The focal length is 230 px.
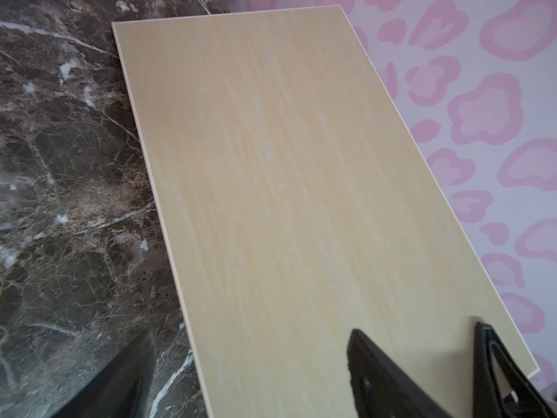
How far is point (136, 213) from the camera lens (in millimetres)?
234

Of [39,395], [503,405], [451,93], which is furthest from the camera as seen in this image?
[451,93]

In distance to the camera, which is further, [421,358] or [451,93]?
[451,93]

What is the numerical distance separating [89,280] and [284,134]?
0.24m

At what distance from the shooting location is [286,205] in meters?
0.24

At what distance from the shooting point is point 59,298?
177mm

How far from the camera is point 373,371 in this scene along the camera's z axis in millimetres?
81

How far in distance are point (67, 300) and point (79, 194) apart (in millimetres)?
87

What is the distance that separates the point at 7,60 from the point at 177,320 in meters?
0.27

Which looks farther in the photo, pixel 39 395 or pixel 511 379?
pixel 511 379

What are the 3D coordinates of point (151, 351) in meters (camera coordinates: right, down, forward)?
(-0.048, 0.051, 0.084)

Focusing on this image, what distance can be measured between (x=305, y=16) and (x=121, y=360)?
0.40m

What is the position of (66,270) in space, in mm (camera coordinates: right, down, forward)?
(-184, 50, 182)

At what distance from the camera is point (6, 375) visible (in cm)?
14.8

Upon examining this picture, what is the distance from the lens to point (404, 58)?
0.38 meters

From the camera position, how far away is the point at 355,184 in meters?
0.27

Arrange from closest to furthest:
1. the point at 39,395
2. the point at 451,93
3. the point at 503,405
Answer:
1. the point at 39,395
2. the point at 503,405
3. the point at 451,93

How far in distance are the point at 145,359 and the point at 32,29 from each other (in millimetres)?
274

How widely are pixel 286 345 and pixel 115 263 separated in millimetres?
177

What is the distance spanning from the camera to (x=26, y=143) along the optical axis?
6.61 inches

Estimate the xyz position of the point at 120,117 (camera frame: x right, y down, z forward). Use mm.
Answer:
(-168, -91, 230)

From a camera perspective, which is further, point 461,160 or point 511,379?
point 461,160

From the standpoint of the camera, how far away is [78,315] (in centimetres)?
18.6
